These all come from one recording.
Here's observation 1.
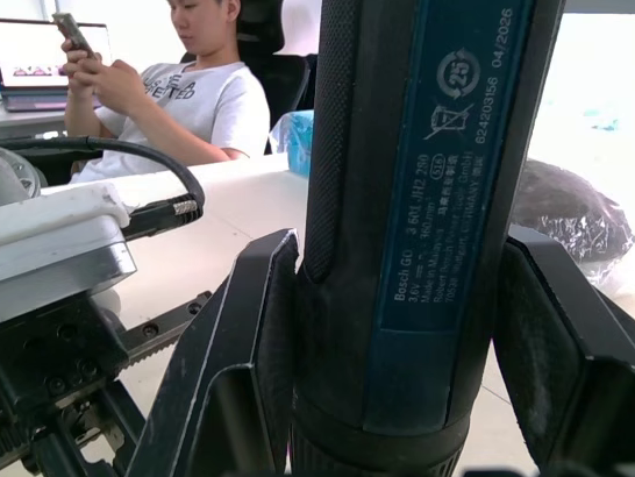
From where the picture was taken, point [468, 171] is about 0.062 m away.
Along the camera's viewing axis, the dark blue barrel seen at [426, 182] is 0.063 m out.
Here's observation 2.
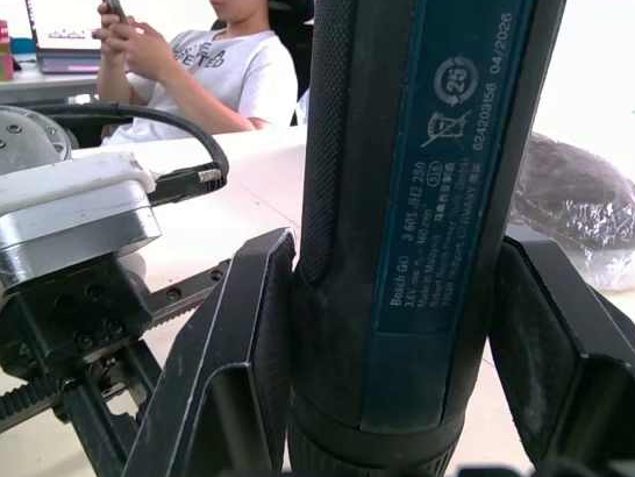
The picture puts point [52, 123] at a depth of 0.190 m.
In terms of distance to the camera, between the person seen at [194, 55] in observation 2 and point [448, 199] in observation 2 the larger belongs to the person seen at [194, 55] in observation 2.
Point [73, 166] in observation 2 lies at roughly 0.130 m from the camera.
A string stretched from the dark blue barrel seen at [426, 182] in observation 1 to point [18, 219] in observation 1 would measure 0.100 m.
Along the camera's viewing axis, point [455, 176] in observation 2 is 0.062 m out.
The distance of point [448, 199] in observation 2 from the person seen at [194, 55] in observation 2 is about 1.079 m.
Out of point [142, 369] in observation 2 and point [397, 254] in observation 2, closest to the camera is point [397, 254] in observation 2.
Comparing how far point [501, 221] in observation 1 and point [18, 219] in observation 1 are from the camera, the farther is point [18, 219] in observation 1.
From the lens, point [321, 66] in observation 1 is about 0.066 m away.
